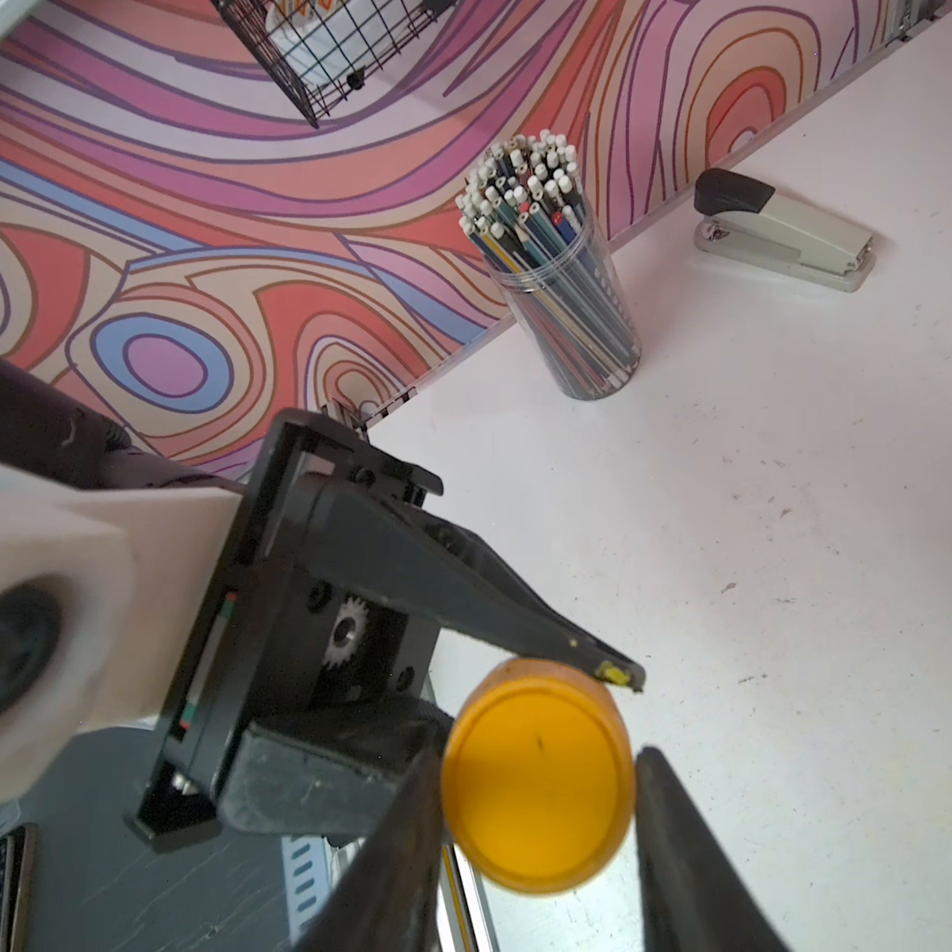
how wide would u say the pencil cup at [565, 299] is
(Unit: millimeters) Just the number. 78
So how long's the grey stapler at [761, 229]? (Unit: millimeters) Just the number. 146
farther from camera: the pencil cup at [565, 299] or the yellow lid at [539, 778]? pencil cup
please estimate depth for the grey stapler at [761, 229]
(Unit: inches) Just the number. 17.2
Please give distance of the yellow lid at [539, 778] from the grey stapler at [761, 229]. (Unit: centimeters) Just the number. 45.7
